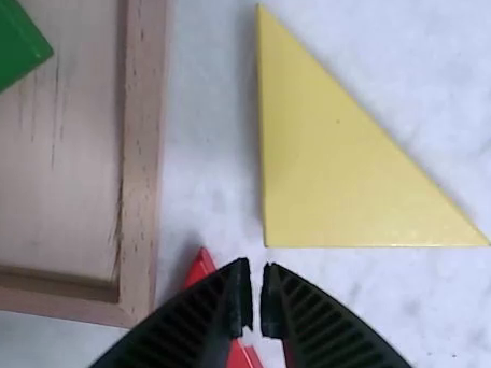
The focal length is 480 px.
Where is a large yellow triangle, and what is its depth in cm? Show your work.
Pixel: (339, 187)
Edge pixels: (264, 231), (375, 123)
Size in pixels = √((375 - 264)² + (231 - 123)²) = 155 px
True size ≈ 4.5 cm
Depth = focal length · true size / size in pixels = 480 · 4.5 / 155 = 13.9 cm
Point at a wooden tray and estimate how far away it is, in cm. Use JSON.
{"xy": [42, 184], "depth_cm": 15.1}
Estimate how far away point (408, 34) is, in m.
0.134
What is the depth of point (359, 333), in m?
0.101
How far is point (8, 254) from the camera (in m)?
0.160
